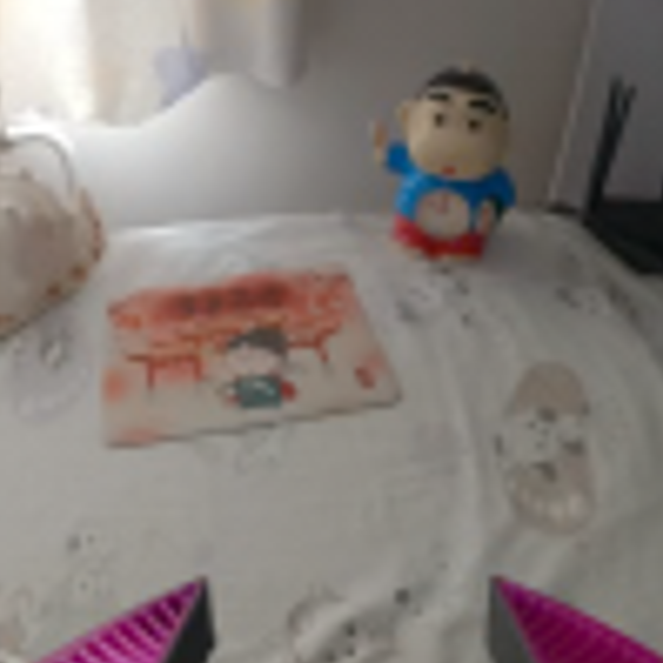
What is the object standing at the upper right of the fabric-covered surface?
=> A cartoon boy figurine
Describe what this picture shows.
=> A blurry view of a surface covered in pale printed fabric, with a cartoon boy figurine, a flat illustrated mat or card and parts of a gripper at the bottom edge.
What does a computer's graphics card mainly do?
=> It processes and produces the images shown on the screen.
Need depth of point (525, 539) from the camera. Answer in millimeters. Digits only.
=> 418
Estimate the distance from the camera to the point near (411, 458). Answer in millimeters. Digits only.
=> 471
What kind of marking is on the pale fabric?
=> Faint printed cartoon-like designs
